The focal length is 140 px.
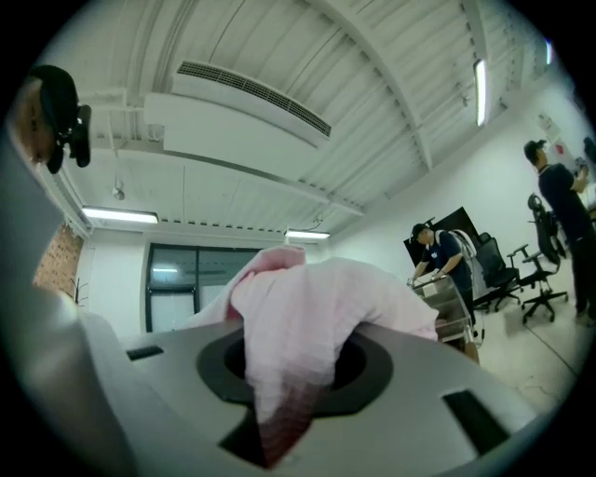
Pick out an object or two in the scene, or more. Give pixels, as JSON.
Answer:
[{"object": "cloth", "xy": [308, 317]}]

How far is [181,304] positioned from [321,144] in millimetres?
3345

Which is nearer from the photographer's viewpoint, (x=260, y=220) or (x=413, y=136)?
(x=413, y=136)

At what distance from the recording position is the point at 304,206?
9.141ft

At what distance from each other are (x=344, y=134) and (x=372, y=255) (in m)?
2.671

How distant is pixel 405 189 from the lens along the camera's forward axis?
2.548 m

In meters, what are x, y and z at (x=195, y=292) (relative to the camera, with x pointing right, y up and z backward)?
(-1.951, -1.070, -2.253)

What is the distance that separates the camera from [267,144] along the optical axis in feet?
3.836

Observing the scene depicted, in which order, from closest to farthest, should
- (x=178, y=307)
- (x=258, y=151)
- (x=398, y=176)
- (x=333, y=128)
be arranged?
(x=258, y=151) < (x=333, y=128) < (x=178, y=307) < (x=398, y=176)

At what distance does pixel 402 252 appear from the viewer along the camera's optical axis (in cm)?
258.2

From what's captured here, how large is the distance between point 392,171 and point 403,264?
75.78 inches

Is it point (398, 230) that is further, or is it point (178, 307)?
point (398, 230)

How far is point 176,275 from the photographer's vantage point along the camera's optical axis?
221.9cm

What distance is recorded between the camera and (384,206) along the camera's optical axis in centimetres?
294.3

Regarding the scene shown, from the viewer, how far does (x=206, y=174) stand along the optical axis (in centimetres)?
156.5

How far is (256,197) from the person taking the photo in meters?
2.239

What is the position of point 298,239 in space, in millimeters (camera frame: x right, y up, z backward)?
(49, -93, -3782)

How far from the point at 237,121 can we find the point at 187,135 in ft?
1.476
